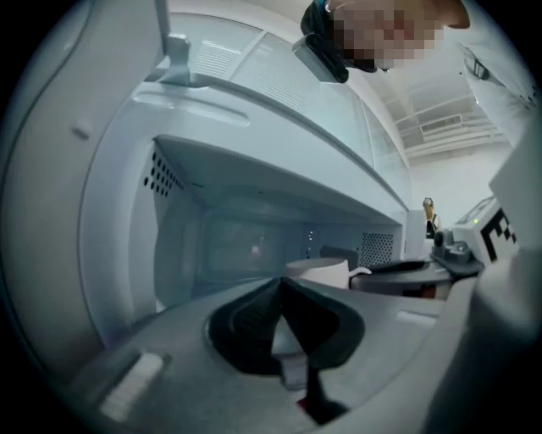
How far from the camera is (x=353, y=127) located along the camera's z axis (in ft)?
2.705

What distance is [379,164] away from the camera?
1025 mm

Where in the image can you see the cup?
[323, 273]

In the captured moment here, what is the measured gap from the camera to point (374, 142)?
1.027 meters

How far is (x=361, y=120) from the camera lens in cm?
92.3
